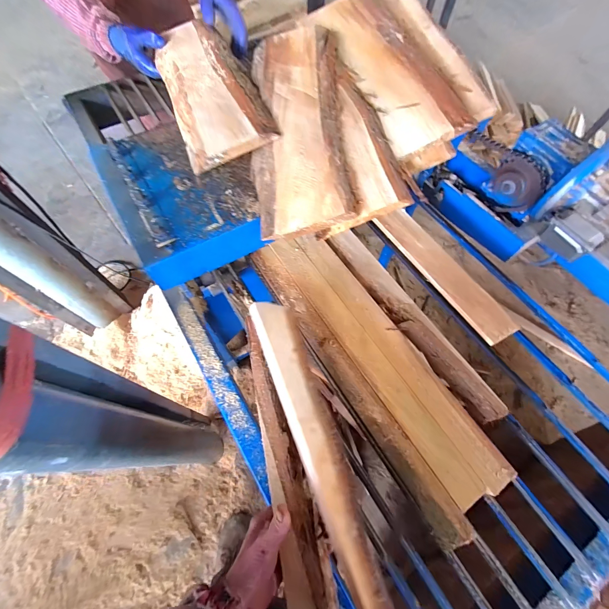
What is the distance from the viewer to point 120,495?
116.6 cm

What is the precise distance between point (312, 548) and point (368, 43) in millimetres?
900

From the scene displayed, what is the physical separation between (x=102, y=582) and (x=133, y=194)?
1396 mm

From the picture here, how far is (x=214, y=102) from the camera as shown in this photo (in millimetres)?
578

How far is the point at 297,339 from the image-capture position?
1.490ft

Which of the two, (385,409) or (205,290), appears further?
(205,290)

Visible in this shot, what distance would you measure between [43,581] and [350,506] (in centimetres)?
145.4

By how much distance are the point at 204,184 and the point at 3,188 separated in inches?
30.51

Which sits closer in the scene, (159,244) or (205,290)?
(159,244)

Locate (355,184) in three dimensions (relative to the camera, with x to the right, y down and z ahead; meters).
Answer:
(0.082, -0.194, 0.480)

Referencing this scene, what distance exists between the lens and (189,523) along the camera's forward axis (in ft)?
3.805

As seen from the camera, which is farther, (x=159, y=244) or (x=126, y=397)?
(x=126, y=397)

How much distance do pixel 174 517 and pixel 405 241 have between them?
1.301 m

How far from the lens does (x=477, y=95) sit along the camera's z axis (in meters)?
0.548

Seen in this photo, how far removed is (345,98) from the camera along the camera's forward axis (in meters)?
0.549

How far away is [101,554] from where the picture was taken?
1096mm

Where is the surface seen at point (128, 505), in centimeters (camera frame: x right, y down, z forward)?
(-68.8, 78.4, 115.9)

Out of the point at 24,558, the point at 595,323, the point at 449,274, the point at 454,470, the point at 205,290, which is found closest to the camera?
the point at 454,470

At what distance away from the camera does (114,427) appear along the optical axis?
494 mm

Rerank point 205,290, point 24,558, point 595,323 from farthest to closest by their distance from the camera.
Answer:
point 595,323 → point 24,558 → point 205,290

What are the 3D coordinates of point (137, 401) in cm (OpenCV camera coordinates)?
(-37.6, 21.8, 66.9)

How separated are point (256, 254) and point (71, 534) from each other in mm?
1363

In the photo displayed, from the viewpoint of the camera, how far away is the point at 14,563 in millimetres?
1092
